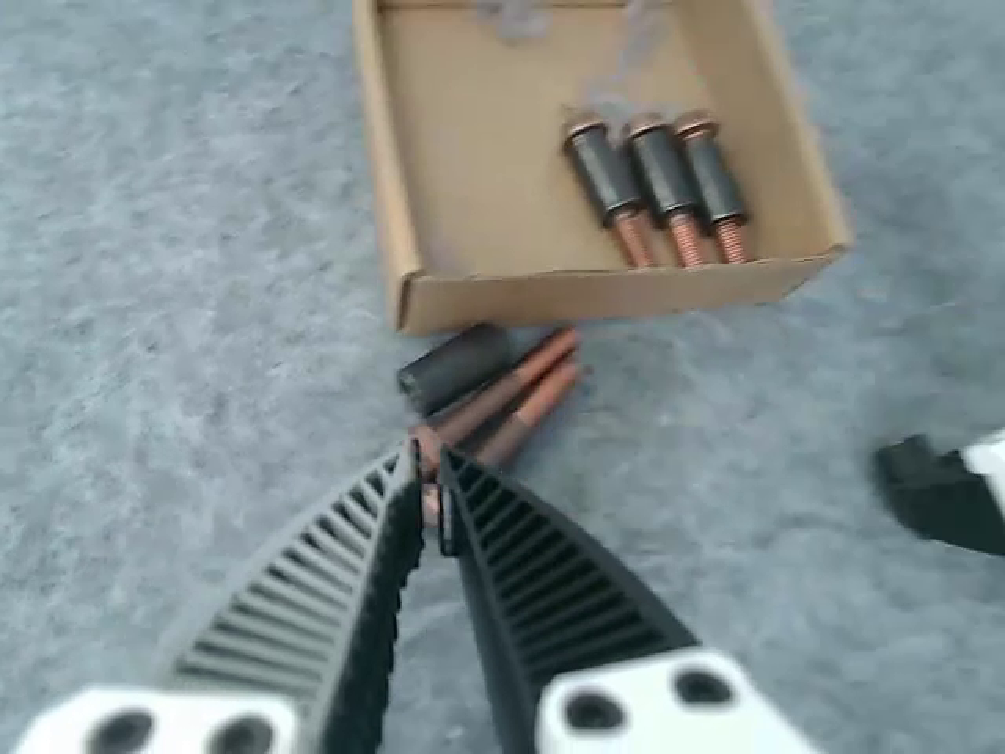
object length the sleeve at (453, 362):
4.0 cm
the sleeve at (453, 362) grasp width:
1.8 cm
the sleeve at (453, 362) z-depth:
22.7 cm
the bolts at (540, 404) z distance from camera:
22.9 cm
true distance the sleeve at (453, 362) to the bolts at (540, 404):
3.1 cm
